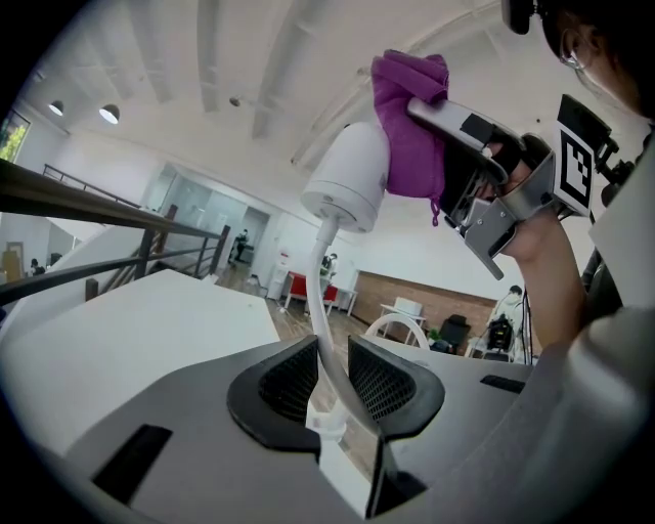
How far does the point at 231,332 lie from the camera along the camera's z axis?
0.48m

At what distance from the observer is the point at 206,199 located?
4.33 m

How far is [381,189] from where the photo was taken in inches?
5.05

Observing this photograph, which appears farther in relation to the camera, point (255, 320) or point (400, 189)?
point (255, 320)

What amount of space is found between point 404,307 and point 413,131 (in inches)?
138.71

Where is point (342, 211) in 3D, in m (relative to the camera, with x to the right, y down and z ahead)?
(0.008, -0.039, 0.123)

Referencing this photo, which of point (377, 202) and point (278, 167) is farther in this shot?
point (278, 167)

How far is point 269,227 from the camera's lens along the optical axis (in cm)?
525.8

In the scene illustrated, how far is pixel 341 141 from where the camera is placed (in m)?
0.13

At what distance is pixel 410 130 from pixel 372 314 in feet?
14.25

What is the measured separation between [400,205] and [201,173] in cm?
542.8

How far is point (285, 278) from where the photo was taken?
12.621ft

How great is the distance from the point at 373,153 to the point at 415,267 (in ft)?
12.44

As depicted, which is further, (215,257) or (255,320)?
(215,257)

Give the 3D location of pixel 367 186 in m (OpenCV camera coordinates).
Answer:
(0.029, -0.059, 0.118)

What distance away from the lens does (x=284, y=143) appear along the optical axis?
11.328 ft

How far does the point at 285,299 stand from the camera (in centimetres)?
392.5
